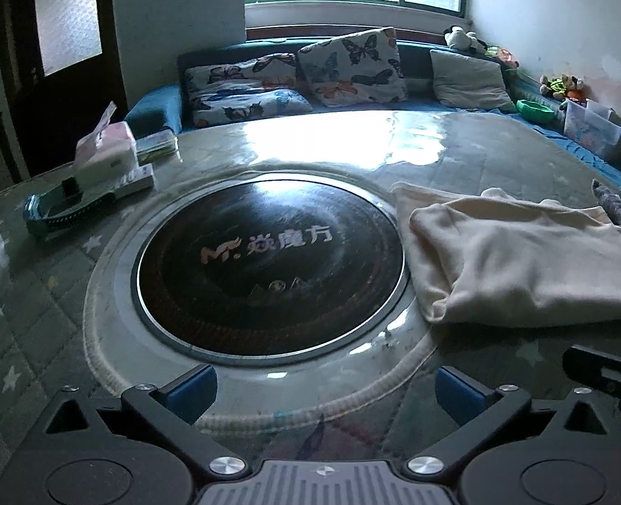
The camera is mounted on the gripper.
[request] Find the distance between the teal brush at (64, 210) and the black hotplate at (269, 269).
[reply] 28.7cm
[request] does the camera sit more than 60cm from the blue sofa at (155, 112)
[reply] yes
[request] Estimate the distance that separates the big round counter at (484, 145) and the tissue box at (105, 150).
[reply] 55.0cm
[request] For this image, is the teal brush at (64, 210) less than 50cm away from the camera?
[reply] yes
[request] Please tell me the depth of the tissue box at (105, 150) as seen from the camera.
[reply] 36.0cm
